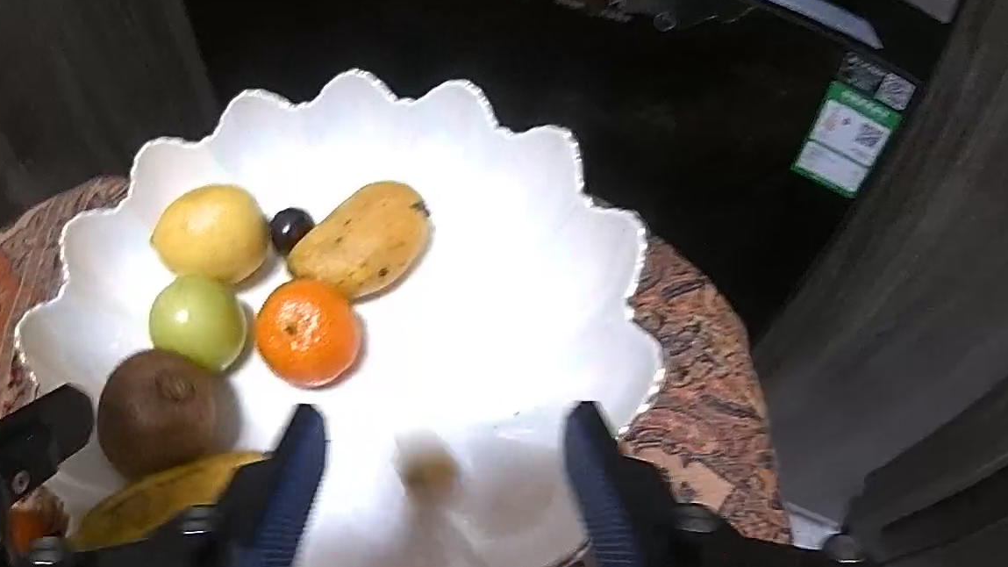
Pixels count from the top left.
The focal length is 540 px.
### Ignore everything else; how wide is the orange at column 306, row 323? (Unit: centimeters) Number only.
4.7

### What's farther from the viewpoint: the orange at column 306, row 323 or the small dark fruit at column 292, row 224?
small dark fruit

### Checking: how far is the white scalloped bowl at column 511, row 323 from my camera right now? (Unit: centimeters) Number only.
25.3

